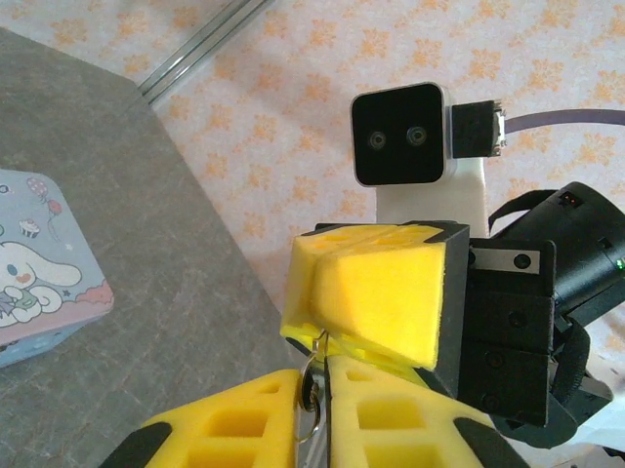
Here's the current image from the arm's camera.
* **farthest of point <229, 406> and point <245, 277>:** Point <245, 277>.
* **point <604, 427> camera distance:** 25 cm.
* **depth to point <415, 77>:** 66 cm.
